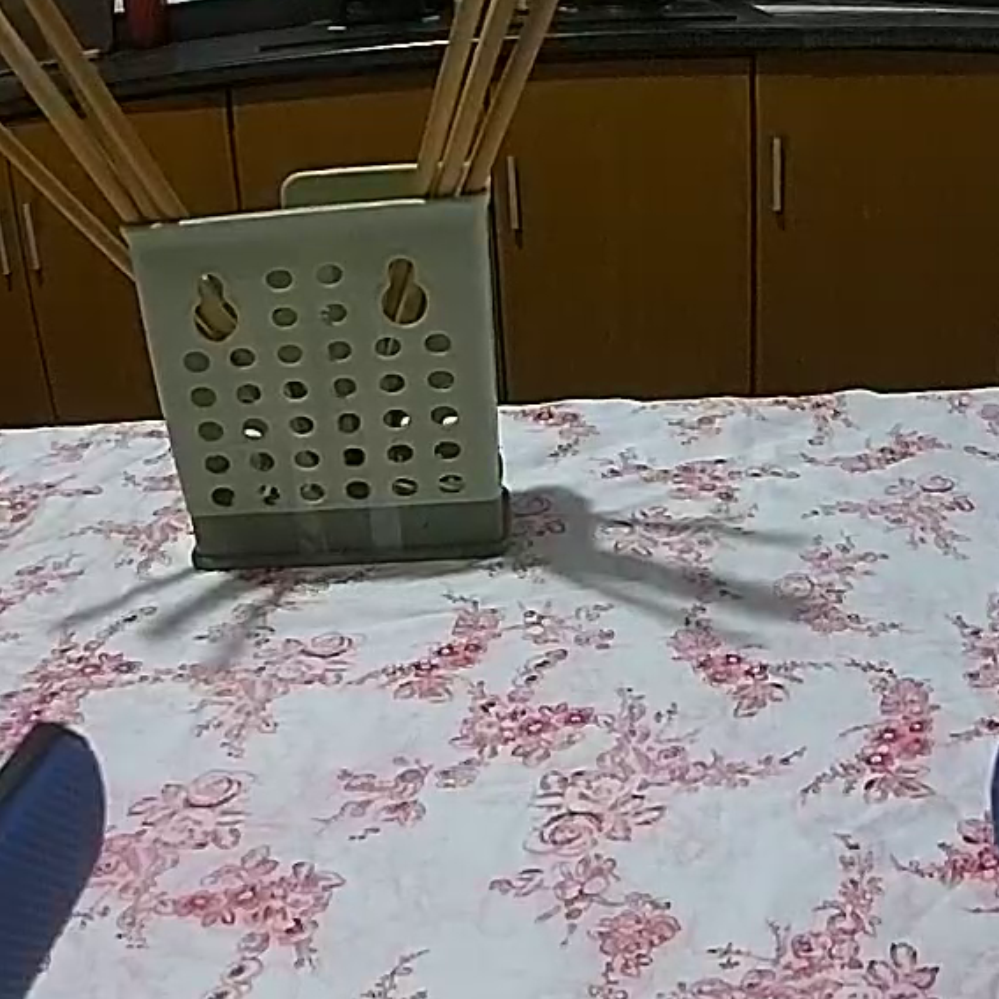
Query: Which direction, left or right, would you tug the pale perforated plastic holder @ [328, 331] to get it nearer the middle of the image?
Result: right
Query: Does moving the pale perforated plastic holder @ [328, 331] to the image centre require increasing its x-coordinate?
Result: yes
